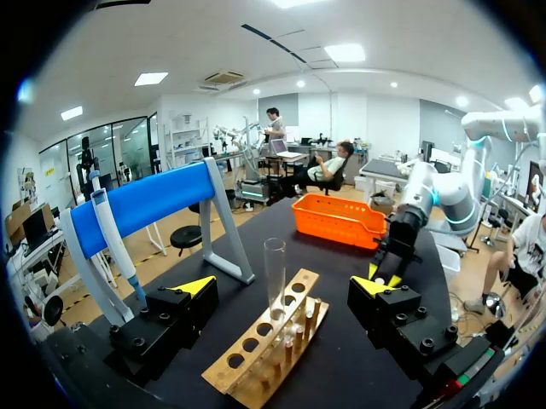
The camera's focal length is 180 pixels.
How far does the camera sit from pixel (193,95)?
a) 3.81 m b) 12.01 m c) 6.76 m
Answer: a) 3.81 m
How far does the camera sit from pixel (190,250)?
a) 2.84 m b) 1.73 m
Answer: b) 1.73 m
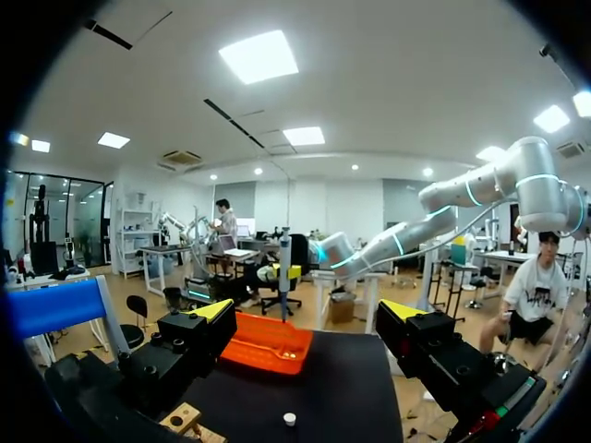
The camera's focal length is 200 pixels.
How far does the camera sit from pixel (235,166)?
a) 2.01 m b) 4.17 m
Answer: b) 4.17 m
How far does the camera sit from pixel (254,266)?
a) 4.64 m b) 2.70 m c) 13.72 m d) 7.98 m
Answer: b) 2.70 m
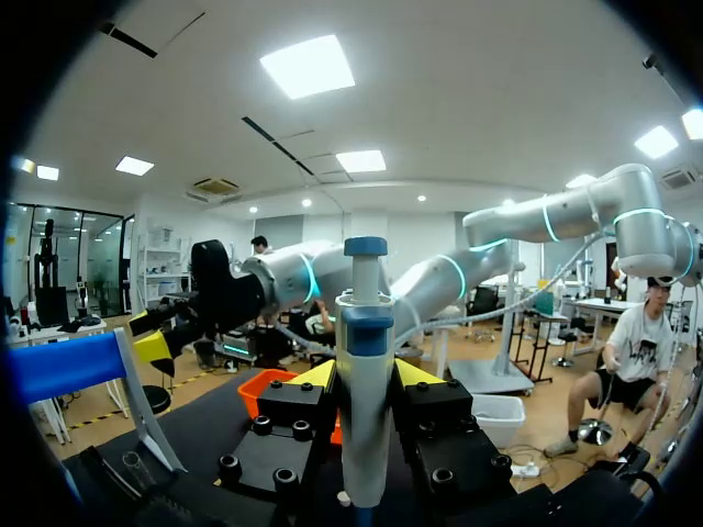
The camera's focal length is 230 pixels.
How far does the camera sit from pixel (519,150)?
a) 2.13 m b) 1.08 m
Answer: a) 2.13 m
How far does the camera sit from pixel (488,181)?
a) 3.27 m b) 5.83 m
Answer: a) 3.27 m
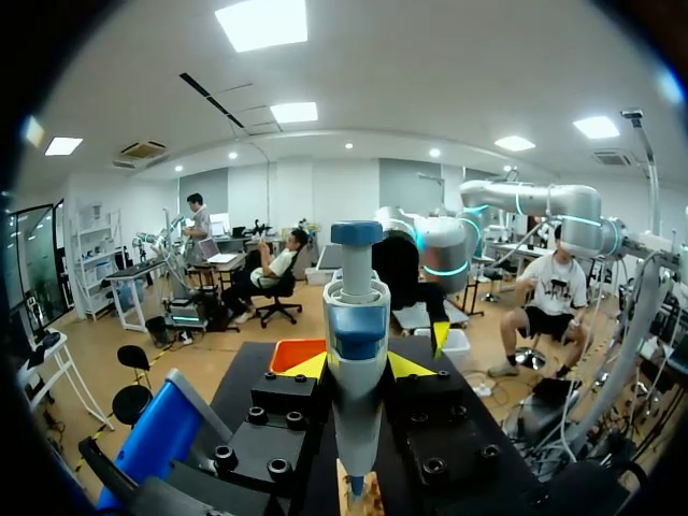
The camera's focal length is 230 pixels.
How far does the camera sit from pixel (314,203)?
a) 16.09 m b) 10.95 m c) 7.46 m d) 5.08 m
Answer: d) 5.08 m
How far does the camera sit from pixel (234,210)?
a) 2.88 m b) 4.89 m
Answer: b) 4.89 m
